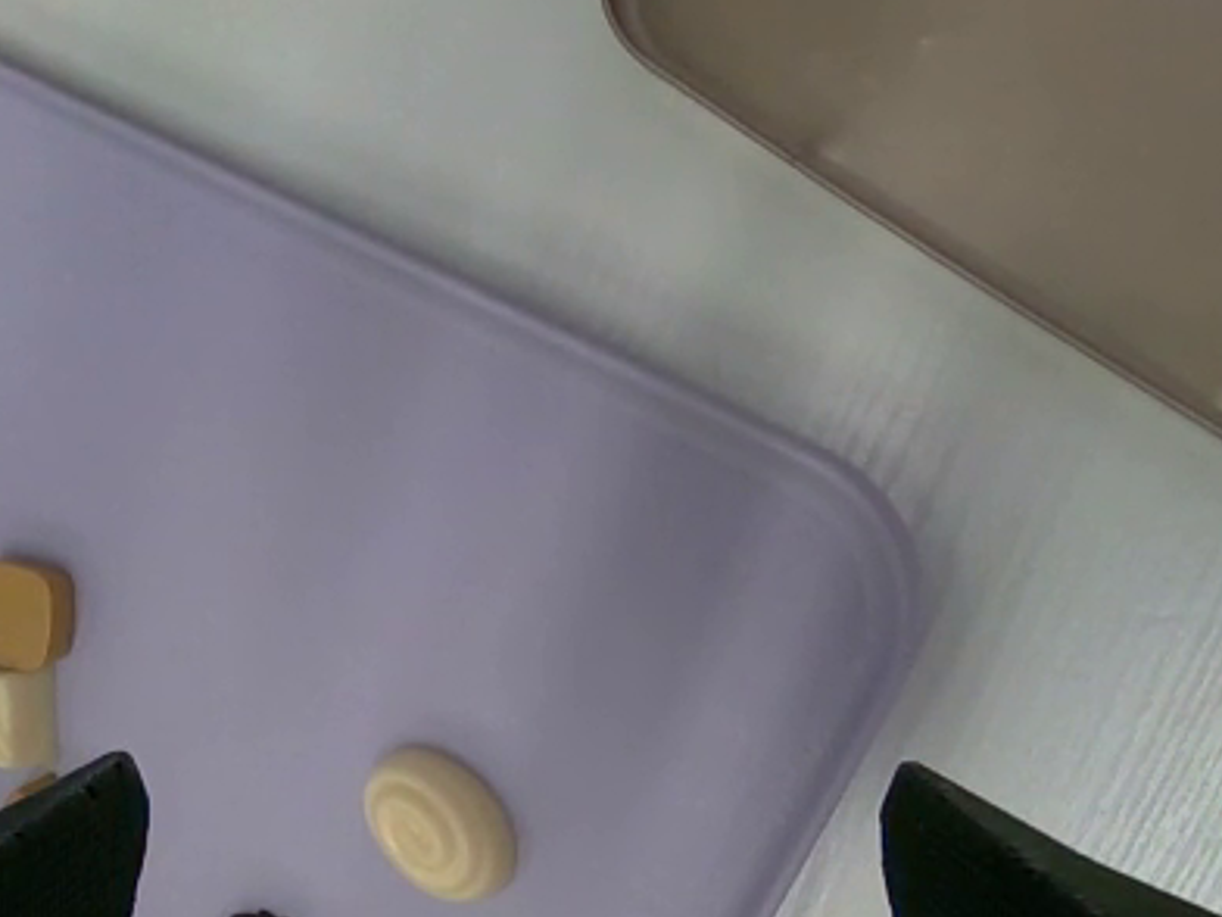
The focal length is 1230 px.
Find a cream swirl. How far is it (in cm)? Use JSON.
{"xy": [441, 824], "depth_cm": 26.5}
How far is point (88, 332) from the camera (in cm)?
29.4
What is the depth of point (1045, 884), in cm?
10.4
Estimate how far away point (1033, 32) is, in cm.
21.8
